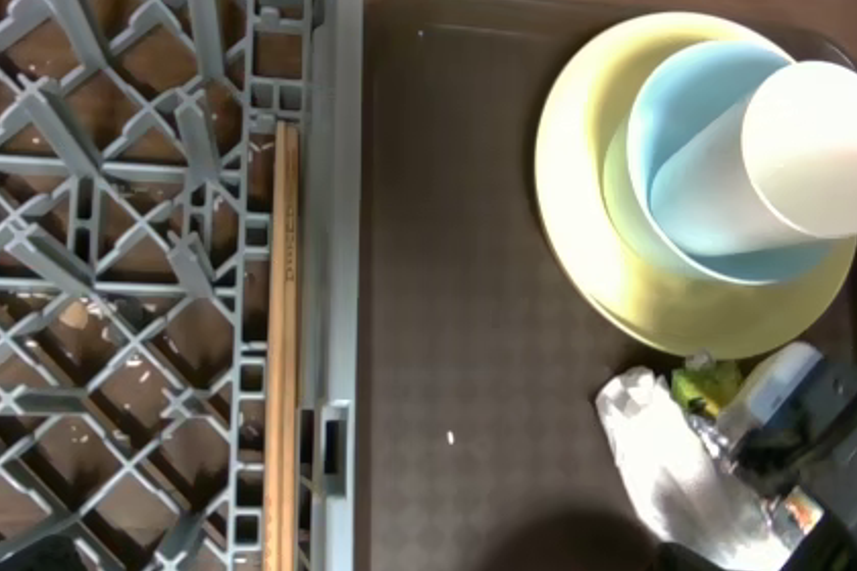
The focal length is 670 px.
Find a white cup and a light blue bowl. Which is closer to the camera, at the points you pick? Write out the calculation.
White cup: pixel (782, 178), depth ≈ 26.6 cm
Light blue bowl: pixel (715, 72), depth ≈ 31.6 cm
Compare the depths: 26.6 < 31.6
Closer: white cup
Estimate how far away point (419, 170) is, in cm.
33.6
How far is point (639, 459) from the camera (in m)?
0.32
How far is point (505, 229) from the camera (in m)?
0.34
